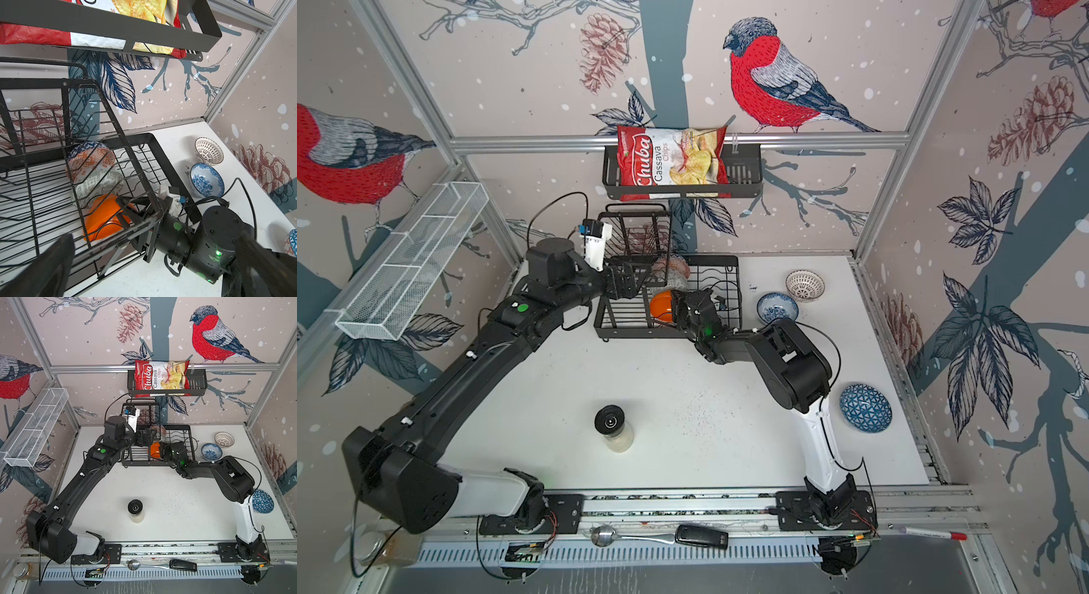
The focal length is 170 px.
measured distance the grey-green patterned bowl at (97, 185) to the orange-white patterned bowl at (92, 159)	0.06 meters
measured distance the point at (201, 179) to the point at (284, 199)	0.39 meters
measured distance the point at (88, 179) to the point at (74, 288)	0.19 meters
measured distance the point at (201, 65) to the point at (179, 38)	0.37 meters
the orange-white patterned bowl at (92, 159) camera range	0.38 meters
